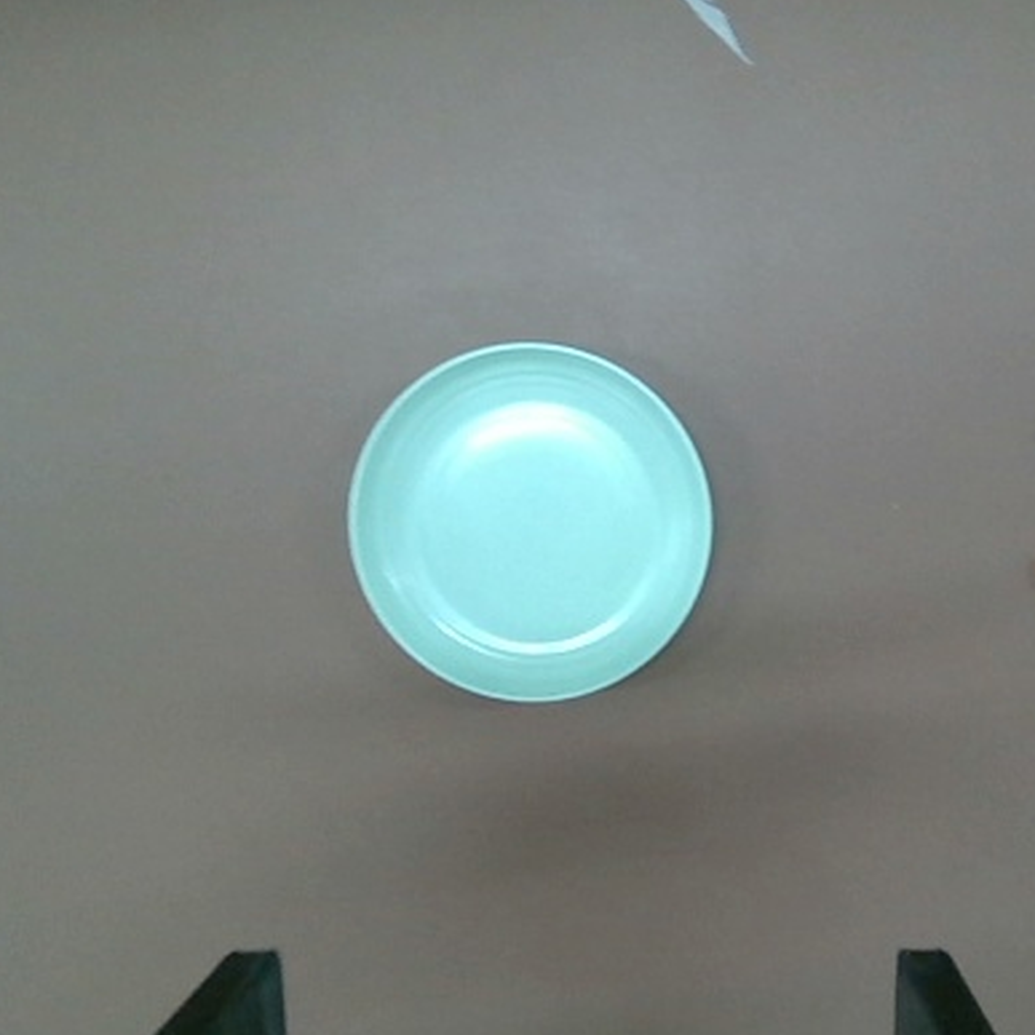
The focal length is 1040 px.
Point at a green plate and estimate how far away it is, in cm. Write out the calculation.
Location: (528, 504)
Edges: (349, 521), (710, 521)
Span in pixels = 710 - 349 = 361 px
True span ≈ 19.8 cm
Depth = focal length · true span / span in pixels = 1040 · 19.8 / 361 = 57.0 cm
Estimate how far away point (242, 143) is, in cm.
55.9
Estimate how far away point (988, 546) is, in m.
0.602
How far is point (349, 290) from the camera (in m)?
0.572
